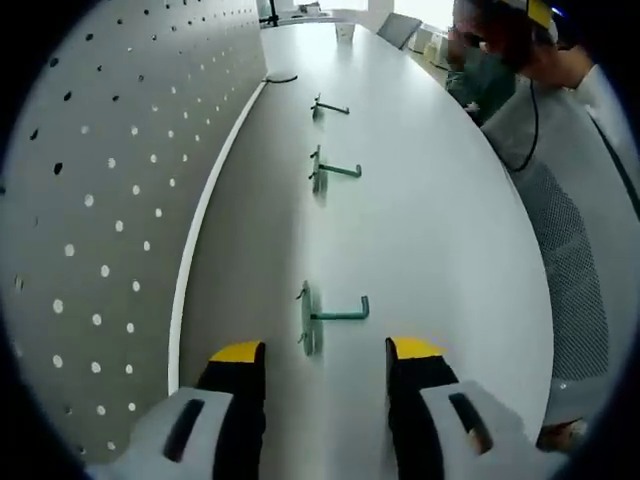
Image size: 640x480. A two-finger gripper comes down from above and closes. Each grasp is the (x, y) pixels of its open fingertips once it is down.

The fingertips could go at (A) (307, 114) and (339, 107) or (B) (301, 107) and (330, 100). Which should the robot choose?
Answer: B

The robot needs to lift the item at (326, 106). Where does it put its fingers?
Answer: [[305, 108], [351, 108]]

